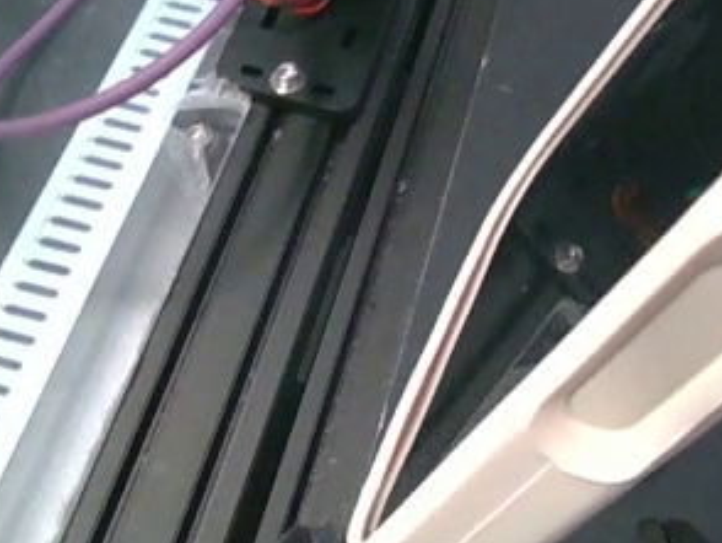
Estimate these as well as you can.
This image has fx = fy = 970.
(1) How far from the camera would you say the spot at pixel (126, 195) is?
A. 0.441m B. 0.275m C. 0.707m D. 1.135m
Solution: A.
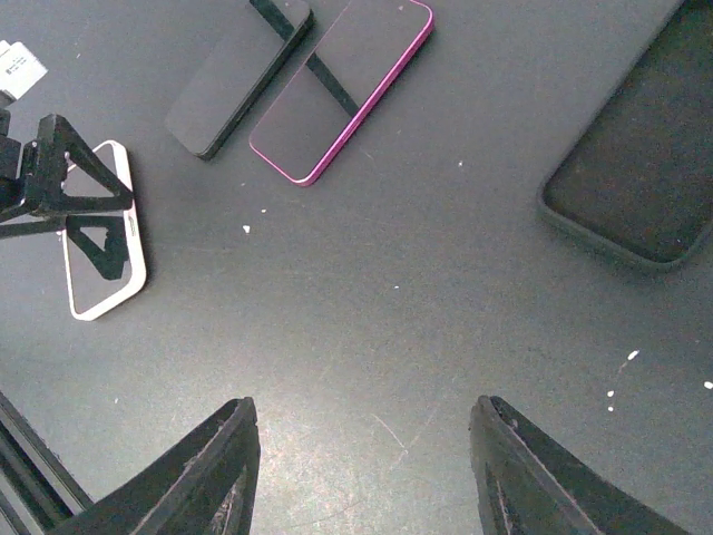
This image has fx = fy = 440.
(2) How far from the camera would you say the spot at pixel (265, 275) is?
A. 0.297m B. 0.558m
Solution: A.
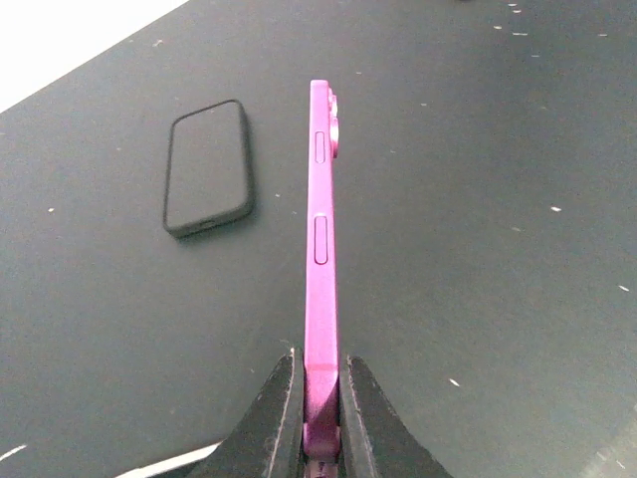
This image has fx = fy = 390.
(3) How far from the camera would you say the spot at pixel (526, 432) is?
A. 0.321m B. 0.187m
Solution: B.
